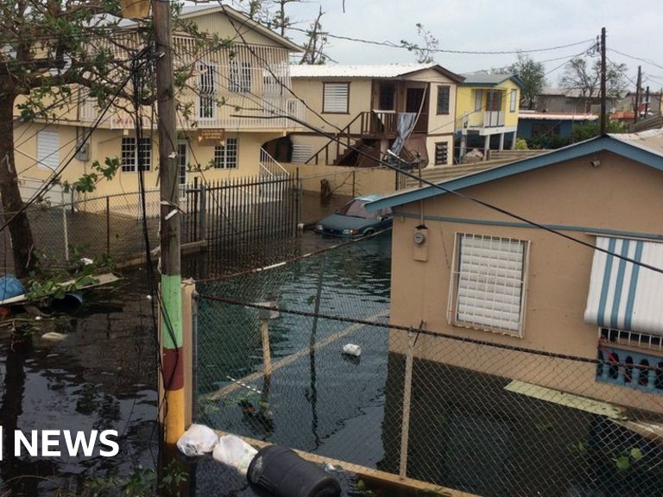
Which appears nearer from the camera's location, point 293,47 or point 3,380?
point 3,380

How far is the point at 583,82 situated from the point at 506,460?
70.5 m

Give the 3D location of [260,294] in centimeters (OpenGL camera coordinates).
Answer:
(-144, -93, -1507)

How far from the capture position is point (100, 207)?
81.6 feet

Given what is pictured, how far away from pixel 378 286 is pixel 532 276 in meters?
6.72

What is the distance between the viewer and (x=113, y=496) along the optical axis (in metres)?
7.12

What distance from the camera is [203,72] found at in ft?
79.8

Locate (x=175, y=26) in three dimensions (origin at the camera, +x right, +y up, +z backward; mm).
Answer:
(-2929, 4178, -13987)

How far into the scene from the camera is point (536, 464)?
8181 mm

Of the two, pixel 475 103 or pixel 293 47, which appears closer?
pixel 293 47

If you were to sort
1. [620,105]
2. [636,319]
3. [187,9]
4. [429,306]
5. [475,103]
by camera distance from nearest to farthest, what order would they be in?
1. [636,319]
2. [429,306]
3. [187,9]
4. [475,103]
5. [620,105]

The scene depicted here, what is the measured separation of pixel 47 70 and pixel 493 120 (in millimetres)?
35060

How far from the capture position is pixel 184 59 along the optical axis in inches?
961

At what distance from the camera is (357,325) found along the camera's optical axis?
498 inches

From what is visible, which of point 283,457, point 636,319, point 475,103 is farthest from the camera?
point 475,103

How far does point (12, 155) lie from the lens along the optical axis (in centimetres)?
1414

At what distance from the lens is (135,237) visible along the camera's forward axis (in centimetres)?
1998

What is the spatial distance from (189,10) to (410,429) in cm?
1911

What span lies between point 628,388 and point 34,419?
741cm

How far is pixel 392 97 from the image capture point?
37.2 meters

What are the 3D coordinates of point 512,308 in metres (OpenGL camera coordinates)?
(2.48, -0.82, -10.40)

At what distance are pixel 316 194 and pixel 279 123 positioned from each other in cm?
384

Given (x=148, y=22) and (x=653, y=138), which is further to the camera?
(x=653, y=138)
